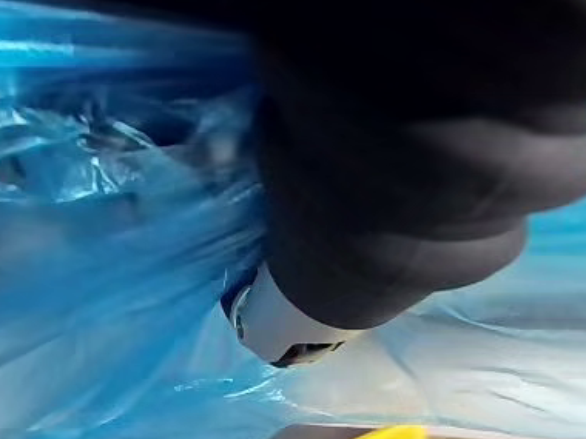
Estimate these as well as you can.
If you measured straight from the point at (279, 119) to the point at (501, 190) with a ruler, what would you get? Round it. Roughly 3 cm
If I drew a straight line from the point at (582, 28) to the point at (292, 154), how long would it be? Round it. Roughly 4 cm
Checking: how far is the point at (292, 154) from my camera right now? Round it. Roughly 7 cm
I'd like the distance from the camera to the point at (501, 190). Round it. Roughly 6 cm
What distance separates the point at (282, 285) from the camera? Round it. Roughly 9 cm
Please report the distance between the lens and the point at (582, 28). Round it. Roughly 5 cm
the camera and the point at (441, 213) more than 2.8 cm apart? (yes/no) Yes
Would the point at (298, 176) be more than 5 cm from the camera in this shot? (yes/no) Yes
